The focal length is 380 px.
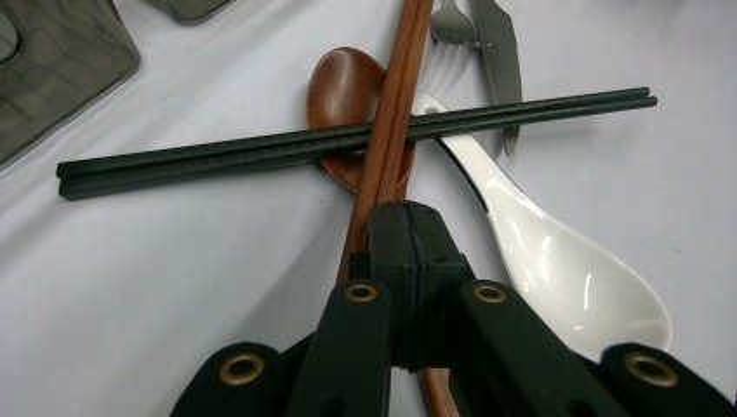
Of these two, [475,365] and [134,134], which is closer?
[475,365]

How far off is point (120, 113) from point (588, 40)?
242 millimetres

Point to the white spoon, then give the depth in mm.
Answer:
(555, 261), 141 mm

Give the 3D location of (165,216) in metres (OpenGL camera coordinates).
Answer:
(-0.075, -0.003, -0.140)

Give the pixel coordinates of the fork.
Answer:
(451, 21)

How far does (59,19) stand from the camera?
127 millimetres

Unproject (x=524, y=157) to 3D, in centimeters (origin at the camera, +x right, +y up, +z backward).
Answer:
(7.1, 2.3, -17.2)

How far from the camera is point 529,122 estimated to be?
0.516ft

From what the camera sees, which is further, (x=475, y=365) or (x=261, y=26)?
(x=261, y=26)

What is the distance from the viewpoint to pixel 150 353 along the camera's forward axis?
0.395 feet

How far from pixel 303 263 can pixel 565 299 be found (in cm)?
9.6

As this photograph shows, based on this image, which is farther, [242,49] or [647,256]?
[242,49]

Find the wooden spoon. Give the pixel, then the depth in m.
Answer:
(343,96), 0.155 m

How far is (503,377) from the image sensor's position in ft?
0.178

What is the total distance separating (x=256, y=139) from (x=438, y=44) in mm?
111

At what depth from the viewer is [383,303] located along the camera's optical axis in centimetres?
6.9

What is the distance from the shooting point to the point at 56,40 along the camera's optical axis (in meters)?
0.130

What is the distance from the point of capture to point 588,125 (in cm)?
18.5

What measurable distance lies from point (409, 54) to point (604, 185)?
4.18 inches

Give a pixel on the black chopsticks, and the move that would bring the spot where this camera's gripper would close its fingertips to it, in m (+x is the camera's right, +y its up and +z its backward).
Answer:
[348, 138], offset (-0.017, 0.035, -0.033)

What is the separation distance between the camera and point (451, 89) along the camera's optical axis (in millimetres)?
183

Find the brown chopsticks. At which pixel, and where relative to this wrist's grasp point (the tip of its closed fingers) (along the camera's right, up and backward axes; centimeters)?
(393, 122), offset (0.0, 4.1, -3.4)
